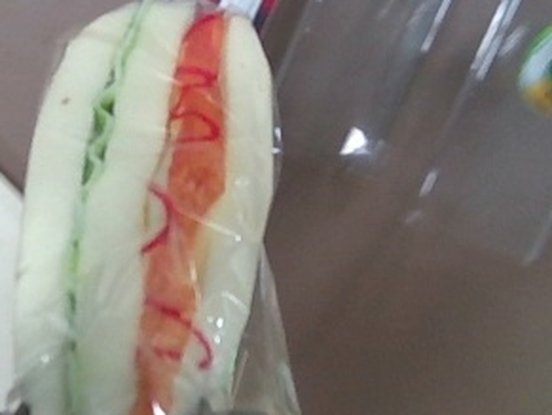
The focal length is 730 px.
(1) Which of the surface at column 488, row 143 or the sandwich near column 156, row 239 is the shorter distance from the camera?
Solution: The sandwich near column 156, row 239
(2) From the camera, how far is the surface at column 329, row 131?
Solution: 54 centimeters
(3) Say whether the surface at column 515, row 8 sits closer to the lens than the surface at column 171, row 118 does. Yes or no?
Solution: No
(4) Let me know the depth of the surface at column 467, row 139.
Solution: 56 centimeters
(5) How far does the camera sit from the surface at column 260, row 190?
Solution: 16 centimeters
